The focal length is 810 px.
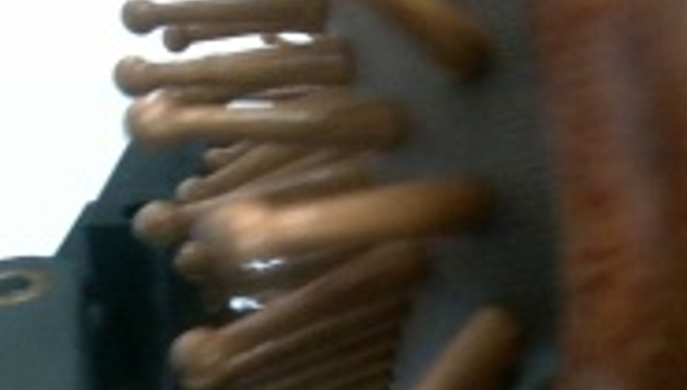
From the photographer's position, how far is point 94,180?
31.6 cm

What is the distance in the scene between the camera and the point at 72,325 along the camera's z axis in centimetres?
7.6

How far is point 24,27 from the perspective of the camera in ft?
1.10

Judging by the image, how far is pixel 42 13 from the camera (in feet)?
1.14
